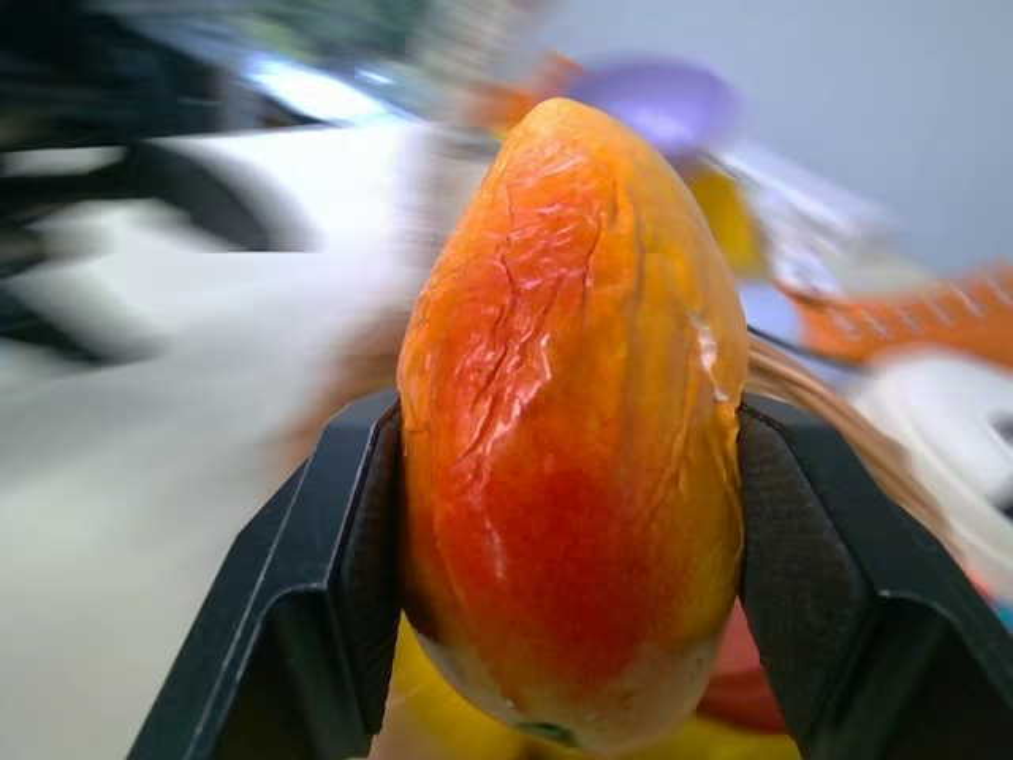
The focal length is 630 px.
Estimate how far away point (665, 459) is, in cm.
7.0
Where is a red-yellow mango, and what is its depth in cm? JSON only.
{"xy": [572, 428], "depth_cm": 6.7}
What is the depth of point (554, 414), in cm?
6.7
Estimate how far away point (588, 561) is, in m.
0.066
